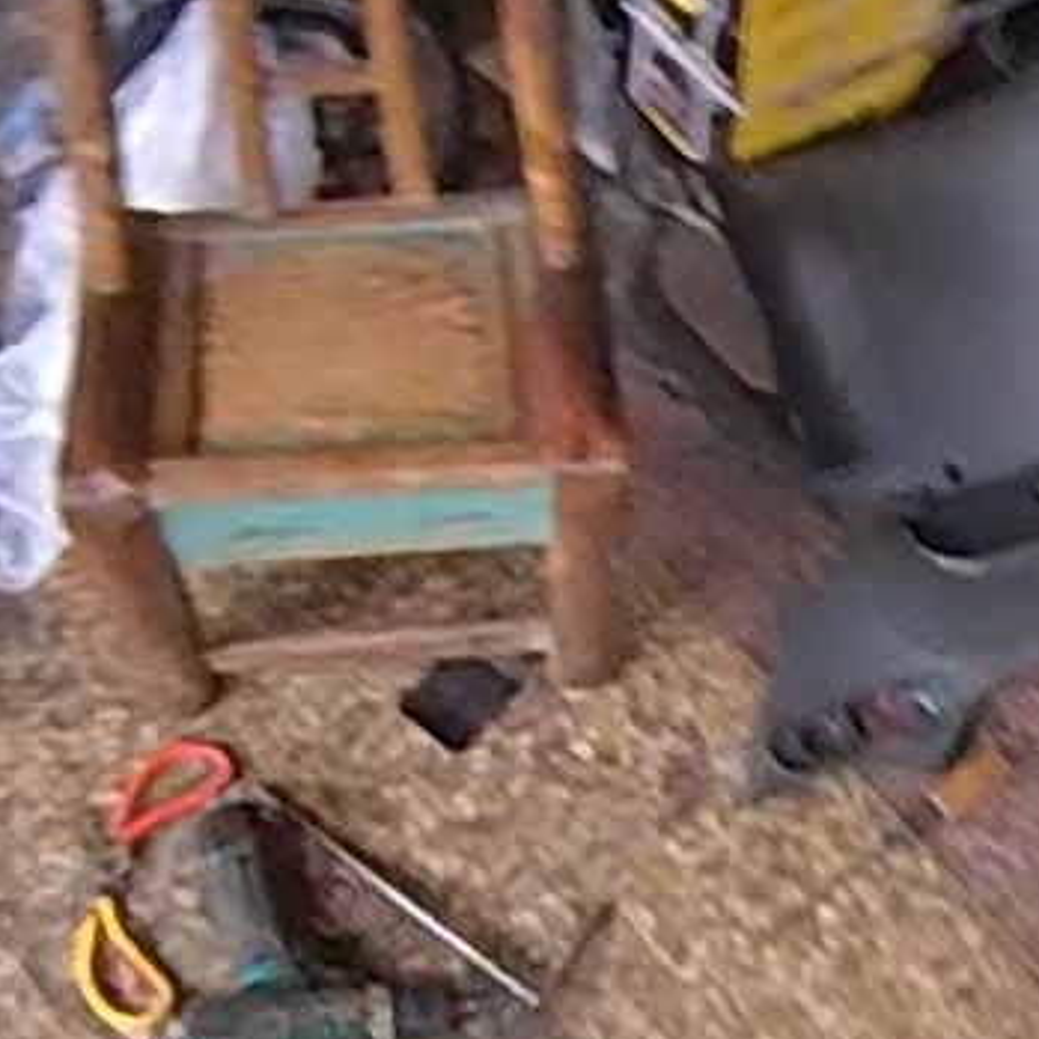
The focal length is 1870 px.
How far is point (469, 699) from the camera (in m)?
1.508
